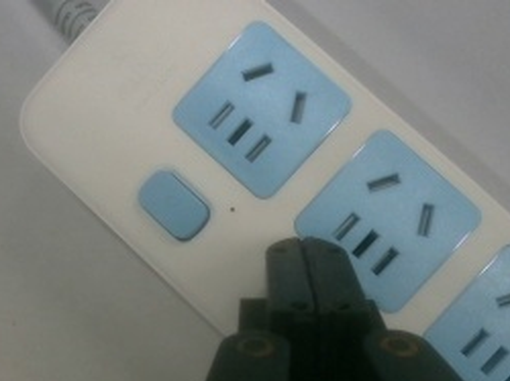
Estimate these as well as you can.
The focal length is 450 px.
Input: How far off is the blue switch from whoever took this picture?
Output: 11.3 cm
Input: What's the end-to-end length of the blue switch?
Output: 1.8 cm
Input: Find the true width of the blue switch.
Output: 1.3 cm
